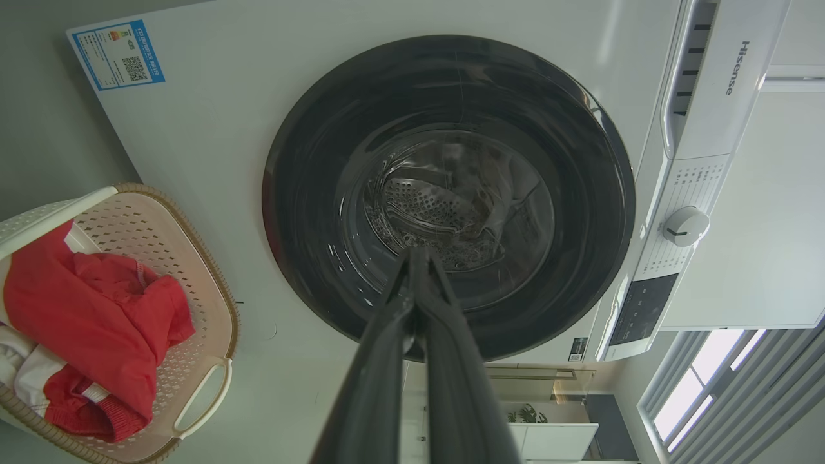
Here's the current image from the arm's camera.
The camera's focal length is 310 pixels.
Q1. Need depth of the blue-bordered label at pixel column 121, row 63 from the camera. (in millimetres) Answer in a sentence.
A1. In camera coordinates, the blue-bordered label at pixel column 121, row 63 has a depth of 361mm.

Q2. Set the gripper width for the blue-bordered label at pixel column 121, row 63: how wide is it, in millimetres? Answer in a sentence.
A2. To fit around the blue-bordered label at pixel column 121, row 63, the fingers should spread 68mm.

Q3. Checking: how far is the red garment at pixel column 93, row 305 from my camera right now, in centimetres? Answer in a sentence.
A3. The camera is separated from the red garment at pixel column 93, row 305 by 32.9cm.

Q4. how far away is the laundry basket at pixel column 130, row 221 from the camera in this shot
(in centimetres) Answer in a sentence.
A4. The laundry basket at pixel column 130, row 221 has a depth from the camera of 37.8cm.

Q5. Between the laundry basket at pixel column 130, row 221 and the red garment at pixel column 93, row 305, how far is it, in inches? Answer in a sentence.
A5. The red garment at pixel column 93, row 305 and the laundry basket at pixel column 130, row 221 are 4.3in apart.

